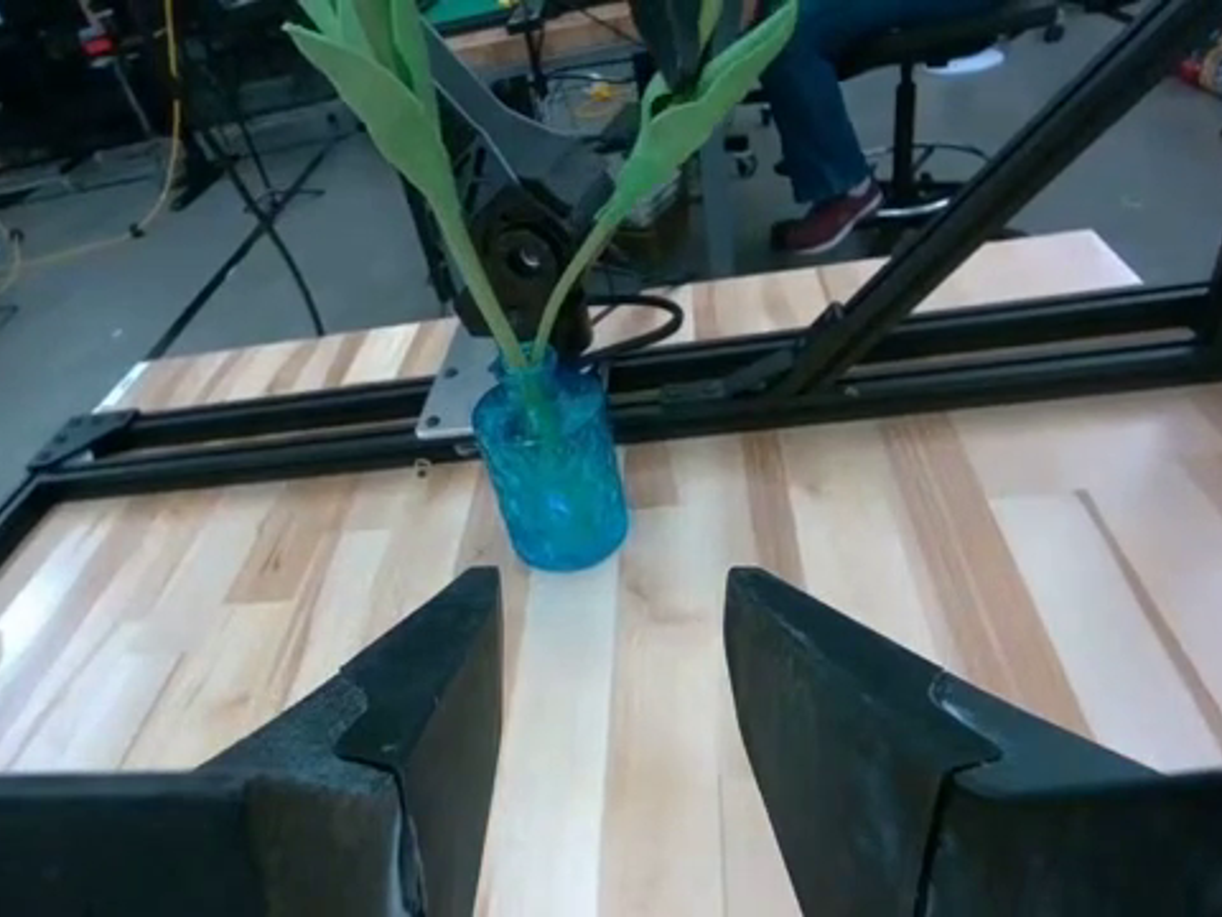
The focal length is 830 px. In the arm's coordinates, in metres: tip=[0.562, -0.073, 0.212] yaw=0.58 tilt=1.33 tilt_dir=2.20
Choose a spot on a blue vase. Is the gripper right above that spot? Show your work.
Blue vase: pixel (551, 472)
Spot straight below the gripper: below the picture
Offset right in the picture ≈ -0.032 m
Offset up in the picture ≈ 0.243 m
Picture right, in the arm's axes = (cos(yaw), sin(yaw)) = (cos(0.58), sin(0.58)) = (0.836, 0.548)
Picture up, in the arm's axes = (-sin(yaw), cos(yaw)) = (-0.548, 0.836)
Move = offset right × picture right + offset up × picture up = -0.032 × (0.836, 0.548) + 0.243 × (-0.548, 0.836) = (-0.160, 0.186) m
Target = tip + move = (0.562, -0.073) + (-0.160, 0.186) = (0.402, 0.113) m
Distance to move = √((-0.160)² + 0.186²) = 0.245 m
Lined up (within 0.02 m)? 0.245 ≥ 0.02, so no
